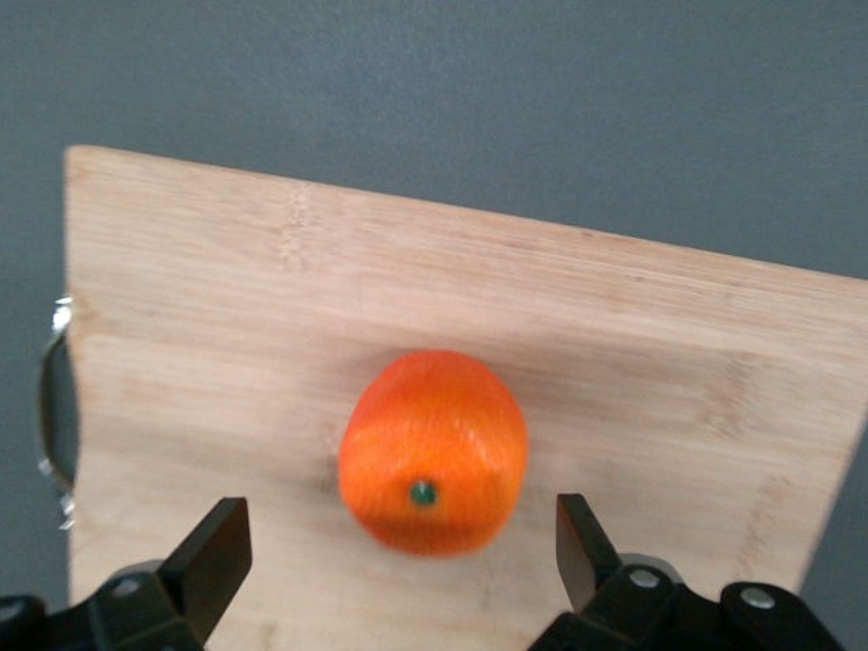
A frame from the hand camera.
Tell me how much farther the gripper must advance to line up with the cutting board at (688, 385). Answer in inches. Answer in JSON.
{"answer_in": 2.0}
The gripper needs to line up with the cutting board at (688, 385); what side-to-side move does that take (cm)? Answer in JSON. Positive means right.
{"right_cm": 11.1}
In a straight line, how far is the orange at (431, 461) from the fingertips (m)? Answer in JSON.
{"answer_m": 0.023}
